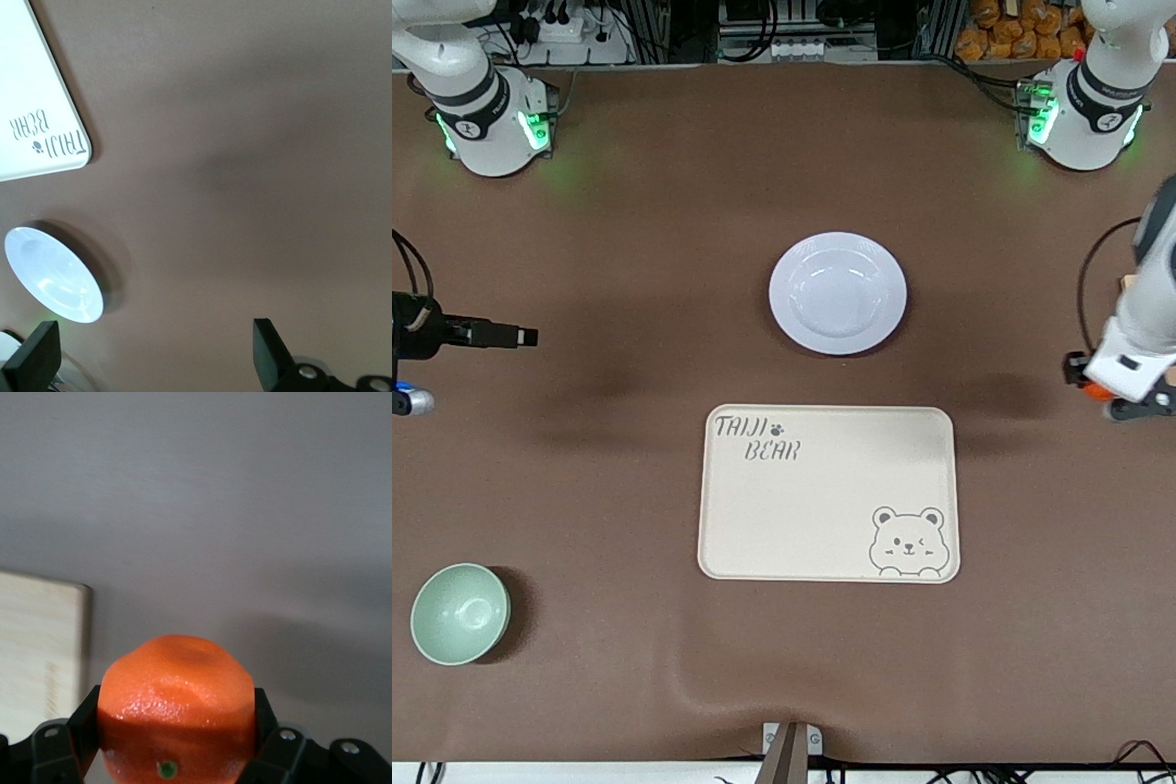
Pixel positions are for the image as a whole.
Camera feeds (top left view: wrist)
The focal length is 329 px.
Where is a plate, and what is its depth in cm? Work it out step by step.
Position in the image: (52, 273)
Endpoints: (10, 231), (98, 319)
Apparent span = √((98 − 10)² + (319 − 231)²) = 124 px
True span ≈ 21.7 cm
Depth = focal length × true span ÷ apparent span = 329 × 21.7 ÷ 124 = 57.6 cm
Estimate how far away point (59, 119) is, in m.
0.424
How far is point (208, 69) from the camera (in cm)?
31.0
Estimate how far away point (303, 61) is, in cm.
27.3
